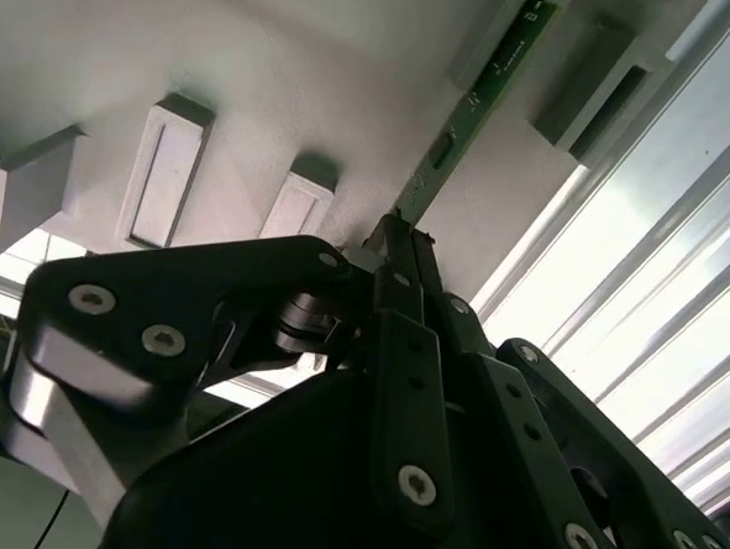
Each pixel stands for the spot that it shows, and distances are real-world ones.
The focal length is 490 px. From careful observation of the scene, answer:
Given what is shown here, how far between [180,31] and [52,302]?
11.3 centimetres

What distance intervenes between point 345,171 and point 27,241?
13.8 centimetres

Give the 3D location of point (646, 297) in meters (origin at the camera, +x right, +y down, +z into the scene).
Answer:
(0.122, 0.010, 0.210)

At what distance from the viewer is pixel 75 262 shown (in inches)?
3.12

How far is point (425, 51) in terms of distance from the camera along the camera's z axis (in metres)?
0.153

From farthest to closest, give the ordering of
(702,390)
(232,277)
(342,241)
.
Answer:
(702,390)
(342,241)
(232,277)

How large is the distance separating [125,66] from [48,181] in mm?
47

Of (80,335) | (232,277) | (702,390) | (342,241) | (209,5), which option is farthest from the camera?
(702,390)

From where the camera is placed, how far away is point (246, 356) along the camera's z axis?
0.346 ft

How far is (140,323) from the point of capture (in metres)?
0.074

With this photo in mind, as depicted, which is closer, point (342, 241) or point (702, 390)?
point (342, 241)

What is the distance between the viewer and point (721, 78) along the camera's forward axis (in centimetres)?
16.2

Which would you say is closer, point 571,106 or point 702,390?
point 571,106

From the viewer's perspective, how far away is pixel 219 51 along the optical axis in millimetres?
153

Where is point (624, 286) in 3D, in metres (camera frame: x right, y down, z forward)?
(0.111, 0.005, 0.207)

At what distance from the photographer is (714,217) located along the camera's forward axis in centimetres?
18.9

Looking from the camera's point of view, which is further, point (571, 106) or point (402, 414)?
point (571, 106)

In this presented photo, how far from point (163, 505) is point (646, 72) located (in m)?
0.152

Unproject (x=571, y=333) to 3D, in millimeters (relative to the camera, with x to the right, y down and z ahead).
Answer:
(94, 27, 221)

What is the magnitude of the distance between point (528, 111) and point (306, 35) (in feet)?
0.248

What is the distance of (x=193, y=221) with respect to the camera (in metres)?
0.185

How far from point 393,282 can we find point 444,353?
0.84 inches

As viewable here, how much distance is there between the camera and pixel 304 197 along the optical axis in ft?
0.553
